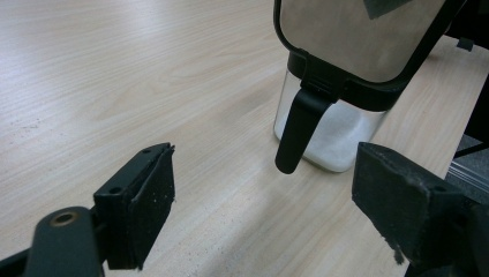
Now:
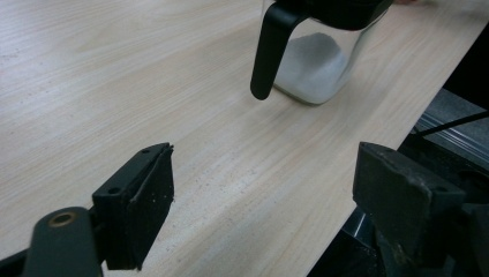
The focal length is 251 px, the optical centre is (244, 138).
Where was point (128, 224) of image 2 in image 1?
on the gripper
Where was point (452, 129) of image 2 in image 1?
[455, 163]
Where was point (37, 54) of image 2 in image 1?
[57, 124]
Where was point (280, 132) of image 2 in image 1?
[306, 204]
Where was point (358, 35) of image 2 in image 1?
[381, 114]
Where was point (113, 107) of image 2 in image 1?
hidden
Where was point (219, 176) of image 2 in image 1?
[249, 260]
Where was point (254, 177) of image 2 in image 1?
[285, 260]
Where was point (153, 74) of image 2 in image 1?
[173, 142]
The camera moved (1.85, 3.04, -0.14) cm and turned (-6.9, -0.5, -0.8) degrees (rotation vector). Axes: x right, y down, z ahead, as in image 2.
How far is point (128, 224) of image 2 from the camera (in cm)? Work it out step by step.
In image 1: it moves with the camera, so can't triangulate
Estimated depth: about 6.4 cm
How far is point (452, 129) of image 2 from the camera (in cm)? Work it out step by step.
In image 1: (455, 163)
Lens distortion: small
With the camera's turn undone = (455, 163) rotated by (6.9, 0.5, 0.8) degrees = (457, 136)
Parallax in y = 136 - 129 = 7 px, too small to triangulate
Estimated depth: about 117.5 cm
